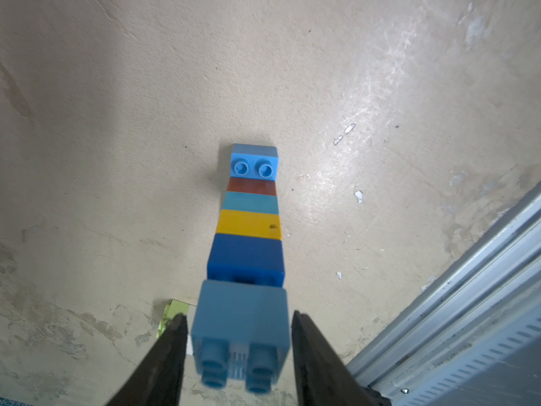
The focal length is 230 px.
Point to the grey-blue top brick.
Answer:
(242,326)

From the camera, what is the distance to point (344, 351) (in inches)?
11.34

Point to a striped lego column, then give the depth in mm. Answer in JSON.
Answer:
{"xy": [247, 225], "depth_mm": 110}

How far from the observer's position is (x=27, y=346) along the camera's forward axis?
0.888 ft

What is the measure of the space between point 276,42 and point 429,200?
155 mm

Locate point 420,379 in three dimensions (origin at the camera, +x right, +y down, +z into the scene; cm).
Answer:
(18.7, 20.9, 32.0)

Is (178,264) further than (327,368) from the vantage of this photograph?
Yes

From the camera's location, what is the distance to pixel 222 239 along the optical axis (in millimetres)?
101

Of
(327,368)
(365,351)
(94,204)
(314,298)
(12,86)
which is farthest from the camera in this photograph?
(365,351)

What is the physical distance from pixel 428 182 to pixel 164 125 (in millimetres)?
192

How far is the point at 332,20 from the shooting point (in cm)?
12.6

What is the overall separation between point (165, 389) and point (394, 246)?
0.197 metres

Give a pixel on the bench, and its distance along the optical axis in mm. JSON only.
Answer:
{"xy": [70, 176], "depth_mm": 159}

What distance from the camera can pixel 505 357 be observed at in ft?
0.959

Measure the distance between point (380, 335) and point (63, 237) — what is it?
33.9cm

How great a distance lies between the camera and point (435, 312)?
0.256 m

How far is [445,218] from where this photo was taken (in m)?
0.197

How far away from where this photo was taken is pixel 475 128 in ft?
0.534

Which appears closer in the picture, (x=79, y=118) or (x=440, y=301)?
(x=79, y=118)

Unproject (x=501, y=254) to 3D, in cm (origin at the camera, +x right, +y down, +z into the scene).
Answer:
(19.4, 4.1, 22.0)
